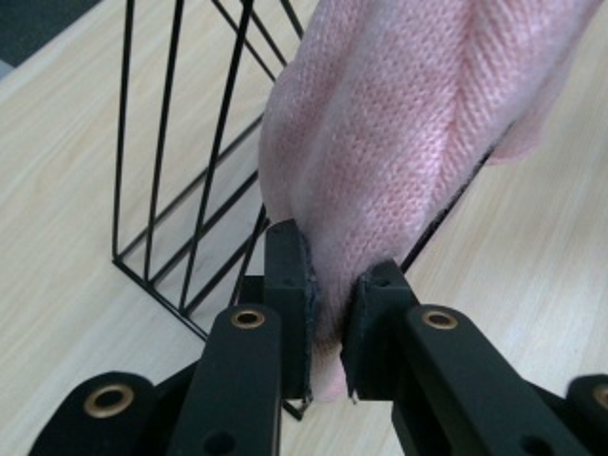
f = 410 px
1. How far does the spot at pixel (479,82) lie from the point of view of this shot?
Approximately 9.5 cm
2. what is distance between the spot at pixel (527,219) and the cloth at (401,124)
Approximately 25.1 cm
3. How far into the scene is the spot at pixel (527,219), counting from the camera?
Approximately 30.8 cm
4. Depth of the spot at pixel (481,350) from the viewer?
Approximately 6.6 cm
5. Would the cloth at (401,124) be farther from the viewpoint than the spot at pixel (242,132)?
No
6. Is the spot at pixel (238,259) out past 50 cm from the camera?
No
